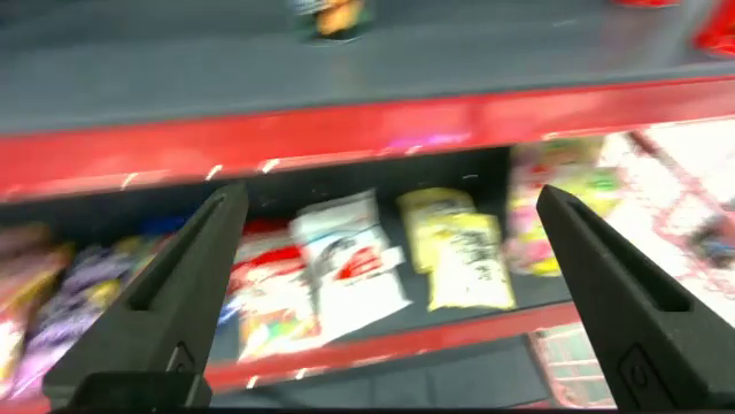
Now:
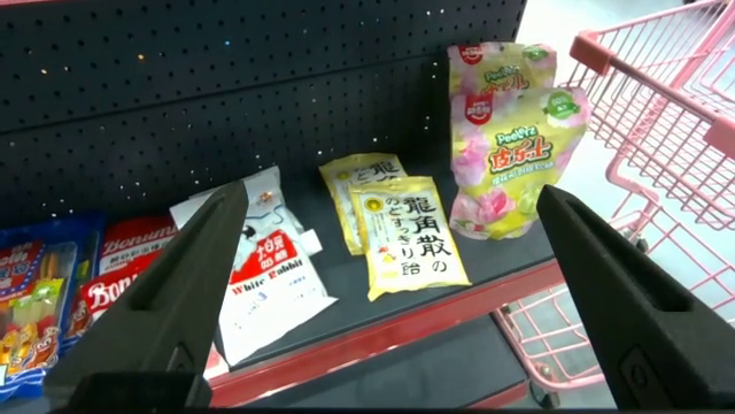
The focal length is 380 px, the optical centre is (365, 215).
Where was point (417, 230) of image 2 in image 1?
[474, 259]
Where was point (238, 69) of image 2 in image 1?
hidden
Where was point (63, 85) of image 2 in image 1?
hidden
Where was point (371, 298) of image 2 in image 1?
[430, 309]
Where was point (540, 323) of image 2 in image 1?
[569, 352]
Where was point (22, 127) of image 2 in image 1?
hidden
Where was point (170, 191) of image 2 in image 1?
[287, 201]
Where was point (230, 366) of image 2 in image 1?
[323, 342]
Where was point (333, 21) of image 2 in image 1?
hidden
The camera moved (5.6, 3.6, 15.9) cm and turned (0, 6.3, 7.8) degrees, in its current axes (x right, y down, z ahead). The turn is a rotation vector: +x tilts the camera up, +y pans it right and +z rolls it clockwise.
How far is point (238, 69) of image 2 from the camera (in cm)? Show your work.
Same point in image 1: hidden, so can't triangulate
Depth ≈ 48.0 cm
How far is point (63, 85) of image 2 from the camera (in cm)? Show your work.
Same point in image 1: hidden, so can't triangulate
Depth ≈ 42.4 cm
